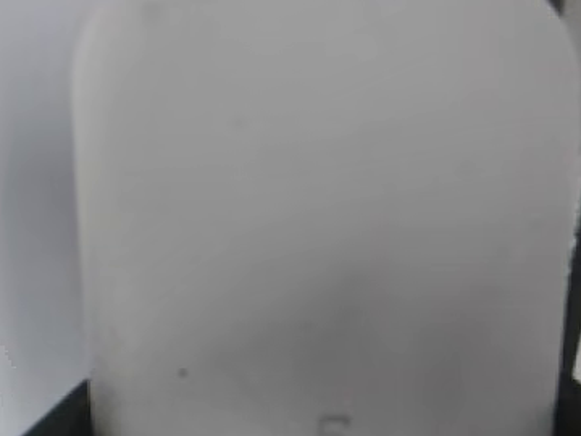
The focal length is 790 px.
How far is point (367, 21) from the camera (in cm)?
9.3
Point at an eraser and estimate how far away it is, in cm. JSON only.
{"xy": [320, 226], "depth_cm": 9.7}
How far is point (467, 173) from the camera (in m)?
0.097
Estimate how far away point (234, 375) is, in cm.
9.9
